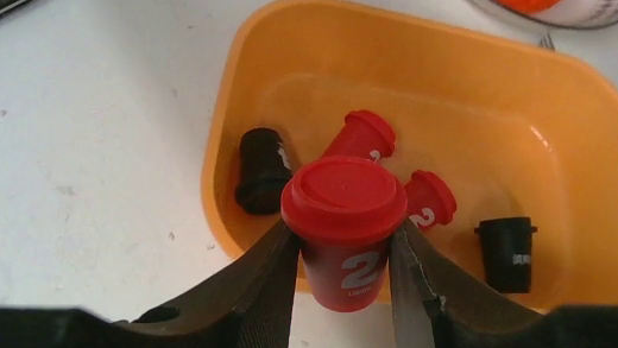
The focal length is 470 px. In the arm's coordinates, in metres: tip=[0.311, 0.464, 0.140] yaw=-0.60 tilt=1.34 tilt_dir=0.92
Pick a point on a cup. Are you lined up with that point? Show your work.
Cup: pixel (342, 203)
Spot straight below the gripper: (326, 230)
Gap right in the picture: about 0.000 m
Gap up in the picture: about 0.000 m
Picture right, in the arm's axes = (cos(yaw), sin(yaw)) = (cos(-0.60), sin(-0.60)) = (0.825, -0.565)
Picture up, in the arm's axes = (-sin(yaw), cos(yaw)) = (0.565, 0.825)
Move = gap right * picture right + gap up * picture up = 0.000 * (0.825, -0.565) + 0.000 * (0.565, 0.825) = (0.000, 0.000) m
New position = tip + move = (0.311, 0.464) + (0.000, 0.000) = (0.311, 0.464) m
Length of the move = sqrt(0.000^2 + 0.000^2) = 0.000 m
Lined up (within 0.02 m)? 0.000 < 0.02, so yes
